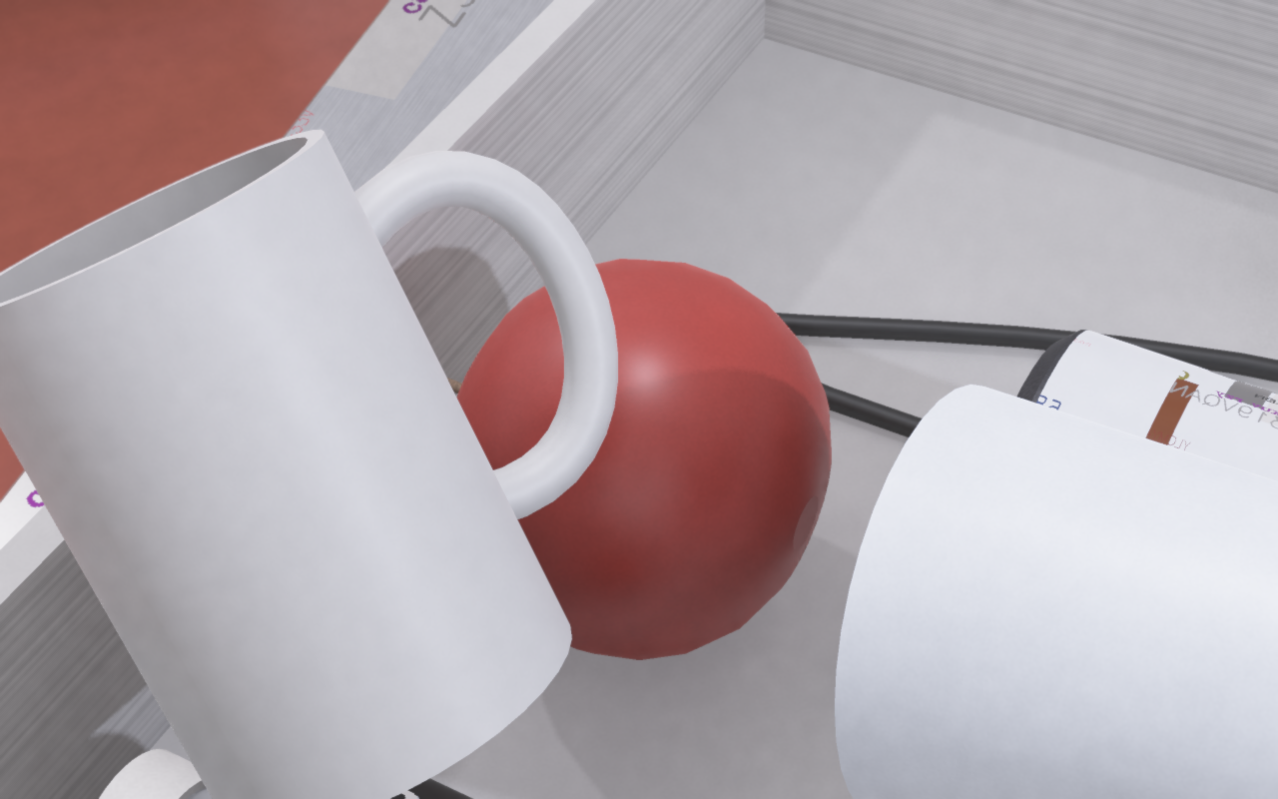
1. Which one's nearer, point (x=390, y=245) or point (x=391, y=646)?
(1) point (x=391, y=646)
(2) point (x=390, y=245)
(1) point (x=391, y=646)
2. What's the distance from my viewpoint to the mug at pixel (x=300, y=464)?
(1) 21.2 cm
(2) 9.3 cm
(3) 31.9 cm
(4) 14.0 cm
(3) 31.9 cm
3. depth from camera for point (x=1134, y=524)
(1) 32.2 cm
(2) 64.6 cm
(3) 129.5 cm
(1) 32.2 cm
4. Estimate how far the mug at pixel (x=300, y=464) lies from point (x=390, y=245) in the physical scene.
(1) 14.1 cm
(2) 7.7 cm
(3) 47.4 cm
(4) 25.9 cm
(1) 14.1 cm
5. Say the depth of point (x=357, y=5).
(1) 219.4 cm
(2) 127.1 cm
(1) 219.4 cm
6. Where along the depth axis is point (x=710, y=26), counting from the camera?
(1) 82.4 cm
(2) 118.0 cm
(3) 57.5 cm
(3) 57.5 cm
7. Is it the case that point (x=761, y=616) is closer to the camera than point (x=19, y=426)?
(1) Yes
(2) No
(2) No
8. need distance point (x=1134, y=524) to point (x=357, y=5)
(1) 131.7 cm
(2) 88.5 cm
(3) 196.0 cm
(3) 196.0 cm
